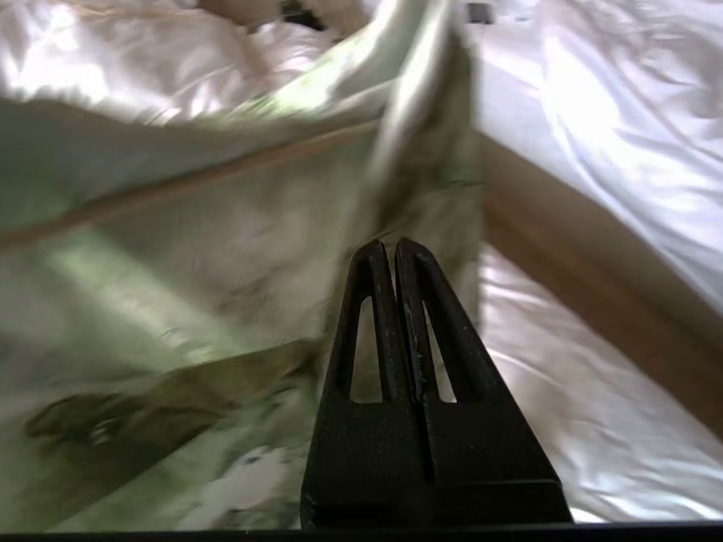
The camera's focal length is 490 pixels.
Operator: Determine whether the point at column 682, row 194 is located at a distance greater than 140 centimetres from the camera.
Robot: no
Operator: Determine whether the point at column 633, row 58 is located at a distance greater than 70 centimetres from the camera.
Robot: yes
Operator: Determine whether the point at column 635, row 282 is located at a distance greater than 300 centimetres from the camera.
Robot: no
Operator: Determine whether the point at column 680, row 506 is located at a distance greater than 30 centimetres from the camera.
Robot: yes
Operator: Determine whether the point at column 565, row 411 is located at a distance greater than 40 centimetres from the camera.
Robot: yes
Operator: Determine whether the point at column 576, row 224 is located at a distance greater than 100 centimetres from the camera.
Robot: yes
